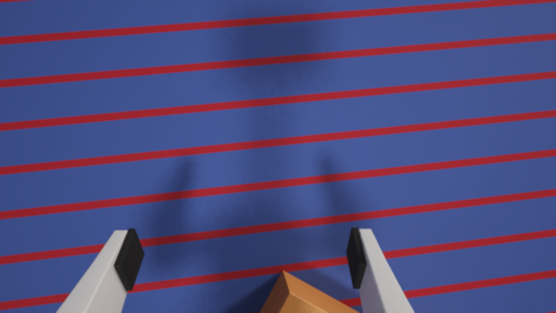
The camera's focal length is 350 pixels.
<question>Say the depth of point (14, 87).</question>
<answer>8.6 in</answer>
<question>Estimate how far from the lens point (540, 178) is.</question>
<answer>9.4 in</answer>
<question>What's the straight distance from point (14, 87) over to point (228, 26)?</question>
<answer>5.6 in</answer>
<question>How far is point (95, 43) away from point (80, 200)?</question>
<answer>4.0 in</answer>
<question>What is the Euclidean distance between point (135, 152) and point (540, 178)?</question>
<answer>10.8 in</answer>
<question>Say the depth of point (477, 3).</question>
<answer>9.6 in</answer>
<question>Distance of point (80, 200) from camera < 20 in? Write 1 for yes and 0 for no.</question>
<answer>1</answer>
